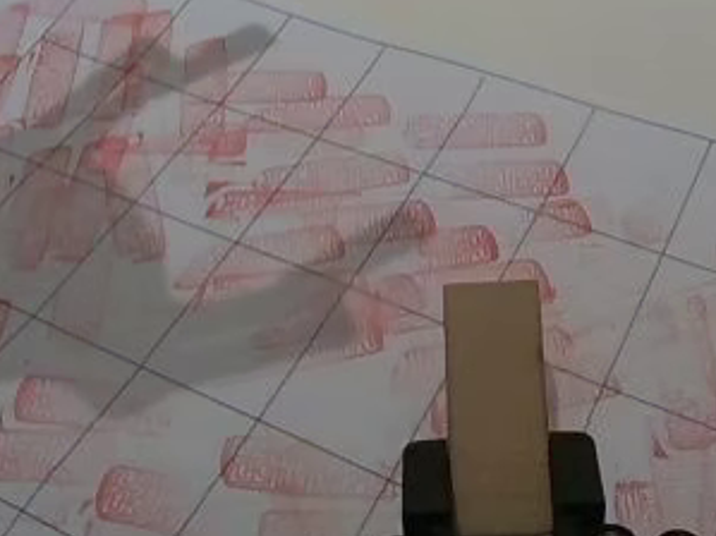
As for the stamp at (x=496, y=410) and the spot at pixel (x=300, y=467), the farther away is the spot at pixel (x=300, y=467).
As for the spot at pixel (x=214, y=204) and the spot at pixel (x=520, y=506), the farther away is the spot at pixel (x=214, y=204).
As for the spot at pixel (x=326, y=482) and the spot at pixel (x=274, y=118), the farther away is the spot at pixel (x=274, y=118).
